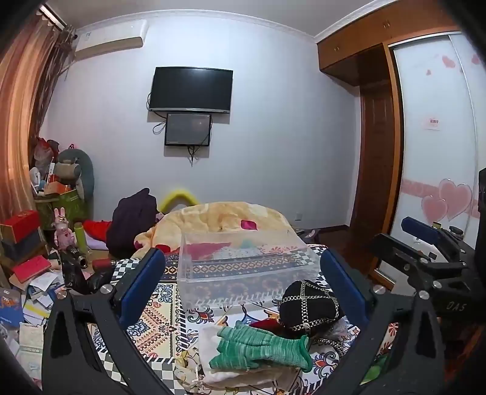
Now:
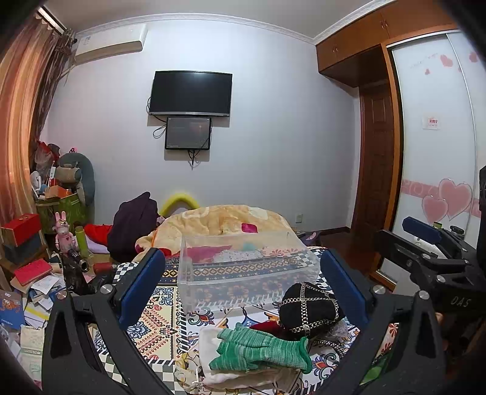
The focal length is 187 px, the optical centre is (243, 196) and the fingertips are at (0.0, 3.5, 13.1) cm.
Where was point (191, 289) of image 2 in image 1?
[191, 286]
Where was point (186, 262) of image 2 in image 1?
[185, 259]
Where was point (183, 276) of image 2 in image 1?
[182, 273]
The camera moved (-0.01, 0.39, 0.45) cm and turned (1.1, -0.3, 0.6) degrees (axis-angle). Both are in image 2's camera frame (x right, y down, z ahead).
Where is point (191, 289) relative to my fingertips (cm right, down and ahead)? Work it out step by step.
Match in image 1: (191, 286)
Lens distortion: too large to triangulate
Depth by eye ≈ 25.3 cm
Right of the camera ≈ -7.9 cm
Down from the camera ≈ 14.3 cm
From the fingertips = (right, down, depth) - fingertips = (-7.9, 14.3, 25.3) - (0.0, 3.5, 13.1) = (-7.9, 10.8, 12.2) cm
Between the fingers? no
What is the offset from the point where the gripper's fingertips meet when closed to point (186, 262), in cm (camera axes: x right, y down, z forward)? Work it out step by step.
Match in image 1: (185, 259)
Lens distortion: small
Corrected for the turn = (185, 259) rotated by (-1.1, 0.3, -0.6) degrees = (186, 264)
Shift in y = 264 - 262 = 2 px, too small to triangulate
Depth by eye ≈ 33.7 cm
Right of the camera ≈ -11.2 cm
Down from the camera ≈ 12.9 cm
From the fingertips = (right, down, depth) - fingertips = (-11.2, 12.9, 33.7) - (0.0, 3.5, 13.1) = (-11.2, 9.4, 20.6) cm
Between the fingers? no
